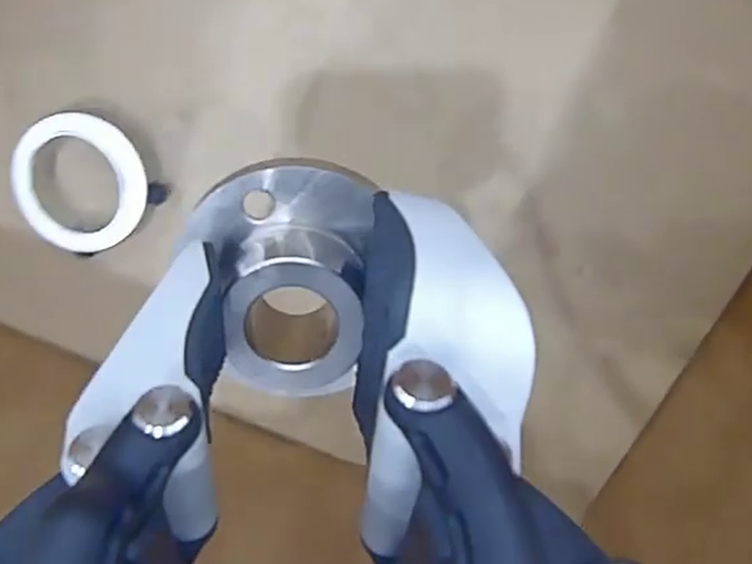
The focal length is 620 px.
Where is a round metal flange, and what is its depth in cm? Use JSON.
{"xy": [281, 226], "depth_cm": 12.5}
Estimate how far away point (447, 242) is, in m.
0.104
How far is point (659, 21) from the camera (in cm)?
18.4
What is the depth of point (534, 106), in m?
0.198
